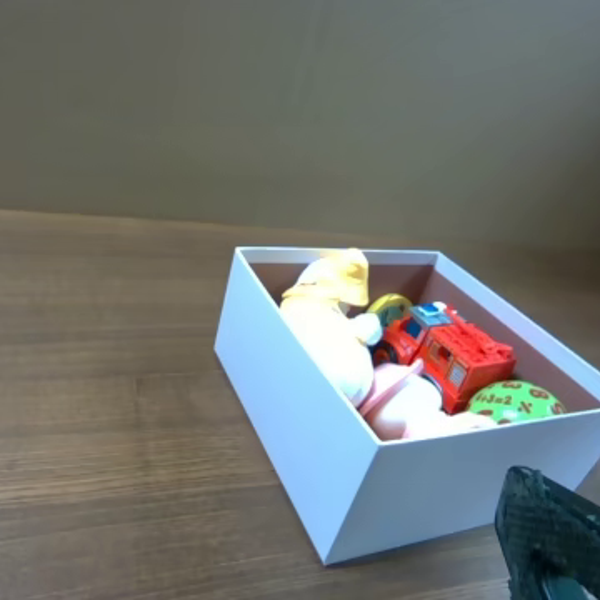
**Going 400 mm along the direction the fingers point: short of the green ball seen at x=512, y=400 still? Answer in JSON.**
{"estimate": false}

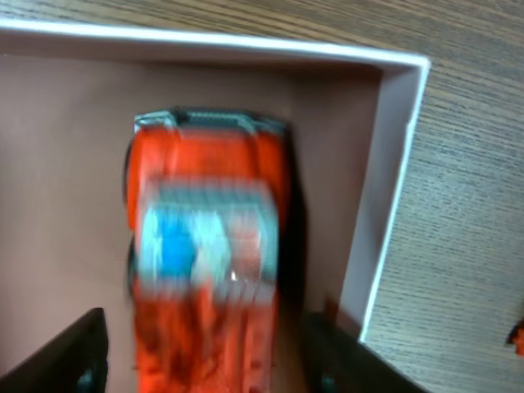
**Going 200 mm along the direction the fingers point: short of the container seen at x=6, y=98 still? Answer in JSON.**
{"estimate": false}

